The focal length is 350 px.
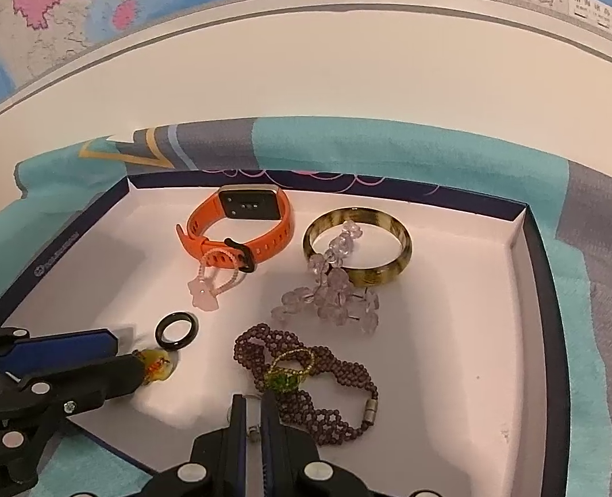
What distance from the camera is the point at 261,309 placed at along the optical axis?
17.4cm

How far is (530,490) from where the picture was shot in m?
0.084

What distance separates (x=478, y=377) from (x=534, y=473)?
5.2cm

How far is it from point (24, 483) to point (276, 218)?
0.652 ft

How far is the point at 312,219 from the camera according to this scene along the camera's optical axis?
223 mm

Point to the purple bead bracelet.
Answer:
(308, 383)

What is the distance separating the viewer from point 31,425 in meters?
0.074

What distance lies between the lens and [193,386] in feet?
0.465

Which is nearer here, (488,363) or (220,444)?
(220,444)

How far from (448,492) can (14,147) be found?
678 mm

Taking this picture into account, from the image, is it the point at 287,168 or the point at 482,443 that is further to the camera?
the point at 287,168

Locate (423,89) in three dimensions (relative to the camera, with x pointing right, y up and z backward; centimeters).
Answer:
(9.0, 12.1, -23.6)

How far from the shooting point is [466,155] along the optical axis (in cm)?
23.5

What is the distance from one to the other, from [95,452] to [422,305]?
172 millimetres

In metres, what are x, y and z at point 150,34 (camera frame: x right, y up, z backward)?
(-0.131, 0.211, -0.265)

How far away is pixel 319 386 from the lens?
0.138 meters

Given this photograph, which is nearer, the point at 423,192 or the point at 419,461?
the point at 419,461

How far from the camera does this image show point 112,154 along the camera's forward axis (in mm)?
346
